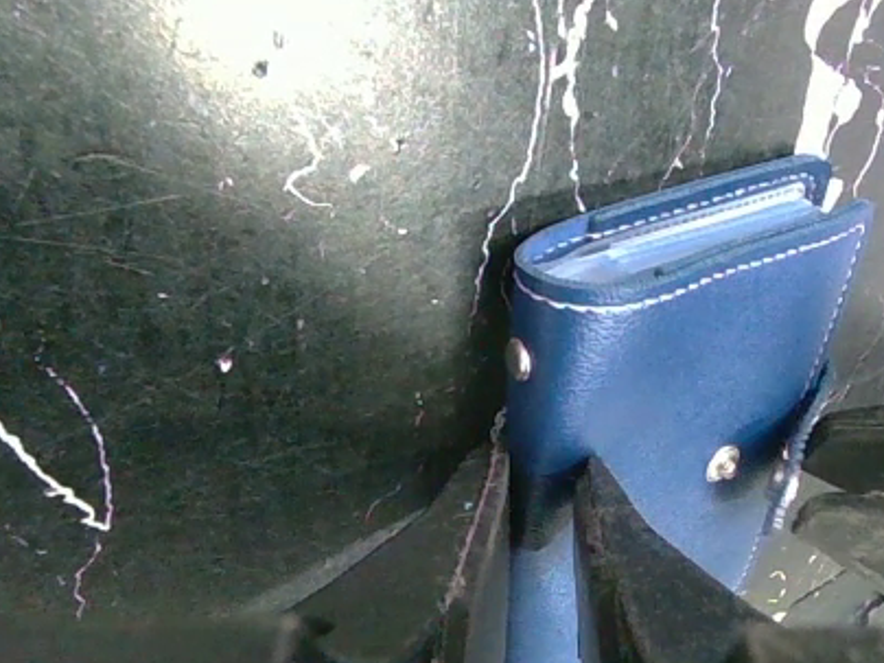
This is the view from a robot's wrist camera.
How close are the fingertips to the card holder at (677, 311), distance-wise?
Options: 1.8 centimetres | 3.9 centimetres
3.9 centimetres
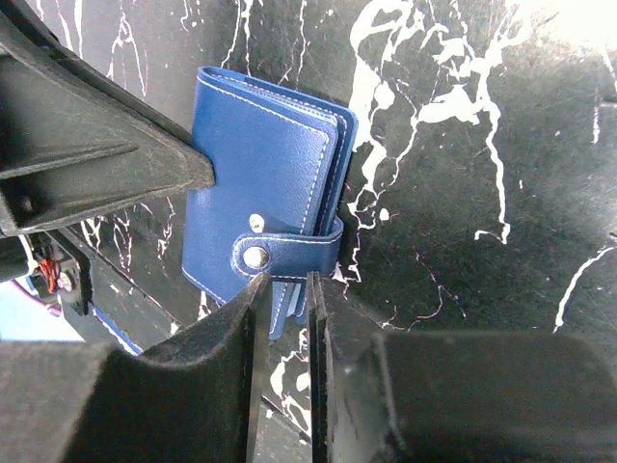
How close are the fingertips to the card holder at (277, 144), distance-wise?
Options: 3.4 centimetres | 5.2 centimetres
5.2 centimetres
